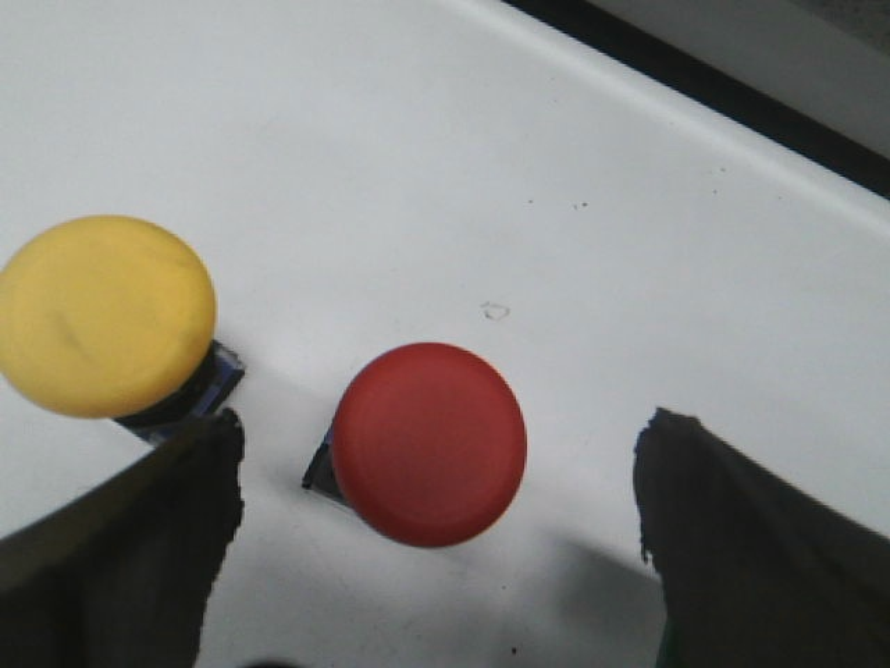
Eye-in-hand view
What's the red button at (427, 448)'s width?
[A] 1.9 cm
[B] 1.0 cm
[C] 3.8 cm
[C]

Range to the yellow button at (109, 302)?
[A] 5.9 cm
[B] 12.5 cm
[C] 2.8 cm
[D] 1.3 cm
[B]

